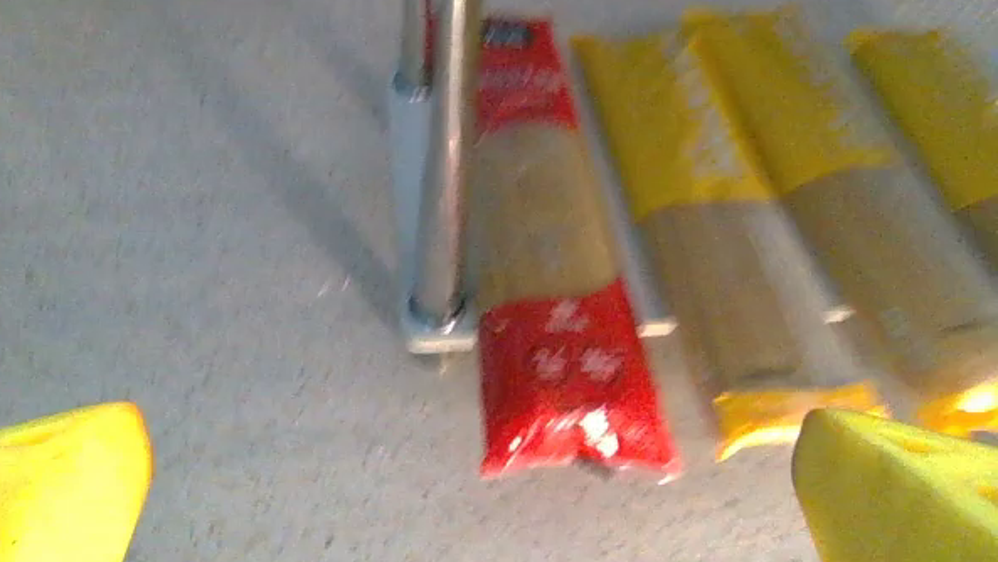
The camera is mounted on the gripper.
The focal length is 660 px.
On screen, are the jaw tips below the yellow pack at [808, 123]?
yes
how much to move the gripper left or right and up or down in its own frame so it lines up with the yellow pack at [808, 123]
20.3 cm to the right / 6.3 cm down
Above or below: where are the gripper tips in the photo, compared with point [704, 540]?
above
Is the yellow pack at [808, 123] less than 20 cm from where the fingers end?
no
